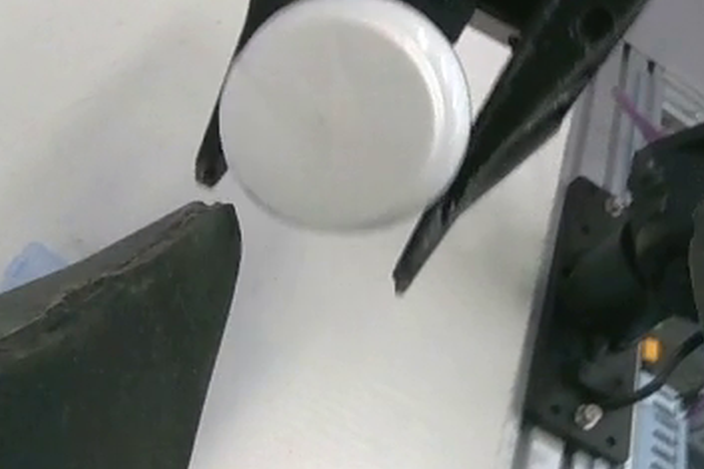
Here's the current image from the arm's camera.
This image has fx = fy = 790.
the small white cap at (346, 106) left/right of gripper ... left
